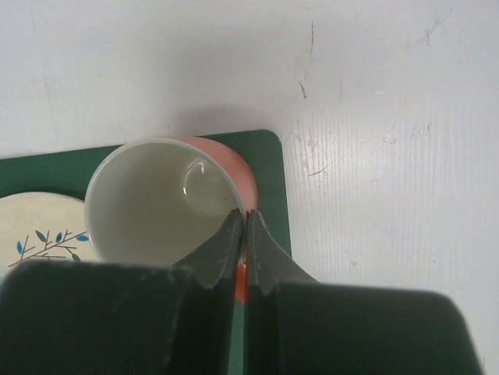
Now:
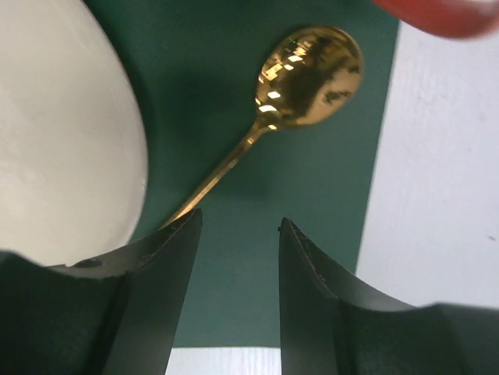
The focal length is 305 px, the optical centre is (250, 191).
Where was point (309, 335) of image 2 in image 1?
on the gripper
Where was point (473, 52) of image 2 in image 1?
[340, 246]
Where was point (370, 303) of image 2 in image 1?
on the gripper
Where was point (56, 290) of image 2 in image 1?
on the gripper
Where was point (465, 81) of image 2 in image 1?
[339, 261]
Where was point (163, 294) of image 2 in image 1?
on the gripper
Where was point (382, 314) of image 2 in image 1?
on the gripper
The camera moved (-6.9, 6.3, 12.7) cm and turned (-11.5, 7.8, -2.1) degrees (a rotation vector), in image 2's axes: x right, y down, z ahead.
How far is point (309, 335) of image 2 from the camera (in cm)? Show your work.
Same point in image 1: it moves with the camera, so can't triangulate
Estimated depth ≈ 7.5 cm
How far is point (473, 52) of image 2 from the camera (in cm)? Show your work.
Same point in image 1: (340, 246)
Lens distortion: small
Without the rotation = (340, 246) rotated by (11.5, -7.8, 2.1) degrees = (294, 186)
Parallax in x = 294 - 473 = -179 px
Pixels from centre = 294 - 250 = 44 px
Depth = (focal length · move right - pixels from centre · move ahead) / parallax = (305 · (-6.9) - 44 · 12.7) / (-179) = (-2104.5 - 558.8) / (-179) = -2663.3 / (-179) = 14.9 cm
